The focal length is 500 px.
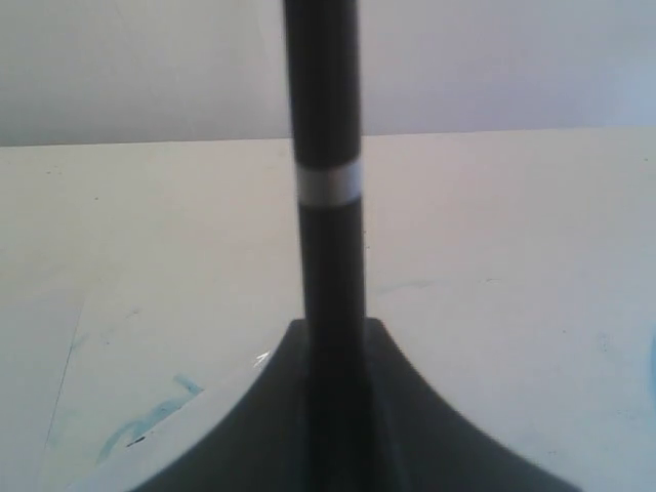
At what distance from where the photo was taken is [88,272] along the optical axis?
19.97 inches

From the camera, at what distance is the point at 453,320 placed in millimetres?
383

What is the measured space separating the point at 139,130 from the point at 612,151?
2.177 feet

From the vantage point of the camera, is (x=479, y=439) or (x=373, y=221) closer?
(x=479, y=439)

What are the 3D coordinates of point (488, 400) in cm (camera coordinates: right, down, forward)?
(10.3, 11.3, 32.6)

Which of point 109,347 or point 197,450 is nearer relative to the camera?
point 197,450

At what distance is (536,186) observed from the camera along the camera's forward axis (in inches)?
19.68

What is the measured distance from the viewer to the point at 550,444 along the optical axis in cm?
29.7

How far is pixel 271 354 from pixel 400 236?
168 millimetres

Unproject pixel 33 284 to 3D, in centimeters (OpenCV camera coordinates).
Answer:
(-29.0, 5.9, 50.4)

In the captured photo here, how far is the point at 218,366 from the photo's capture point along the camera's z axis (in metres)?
0.385

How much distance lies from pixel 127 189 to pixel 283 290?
306 mm

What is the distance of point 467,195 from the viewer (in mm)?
508

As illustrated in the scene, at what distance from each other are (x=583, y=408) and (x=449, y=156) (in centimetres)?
32.3

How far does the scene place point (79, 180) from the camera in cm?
67.7

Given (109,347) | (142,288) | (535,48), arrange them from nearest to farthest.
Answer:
(109,347) → (142,288) → (535,48)

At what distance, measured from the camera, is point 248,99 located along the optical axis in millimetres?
715

